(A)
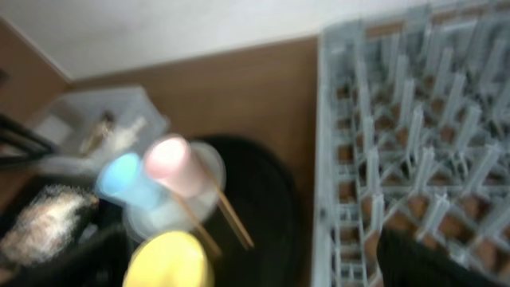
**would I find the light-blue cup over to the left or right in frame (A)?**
Left

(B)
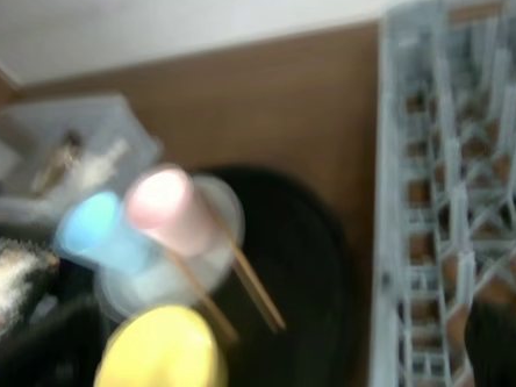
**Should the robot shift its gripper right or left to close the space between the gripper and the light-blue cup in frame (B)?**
Left

